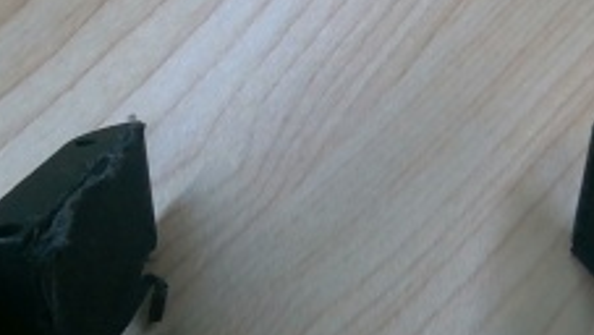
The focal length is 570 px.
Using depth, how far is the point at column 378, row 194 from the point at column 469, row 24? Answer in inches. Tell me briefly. Around 1.7 inches, point to point.
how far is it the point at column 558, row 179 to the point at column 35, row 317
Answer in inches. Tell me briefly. About 3.5 inches.
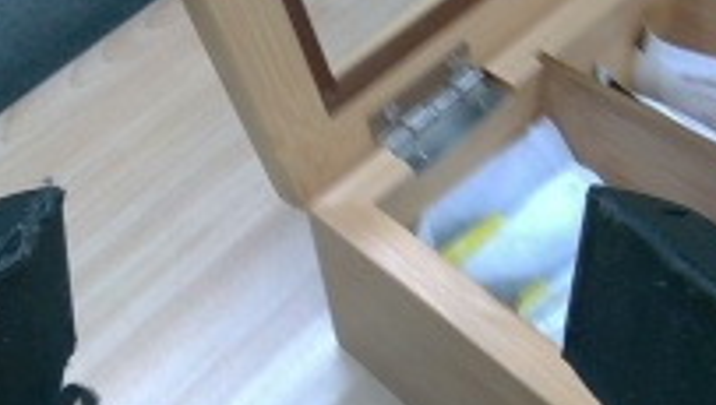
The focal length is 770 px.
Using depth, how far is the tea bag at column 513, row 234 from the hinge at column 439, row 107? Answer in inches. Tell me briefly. Around 1.6 inches, point to point.
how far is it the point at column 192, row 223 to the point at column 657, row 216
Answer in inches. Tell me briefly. About 8.9 inches.
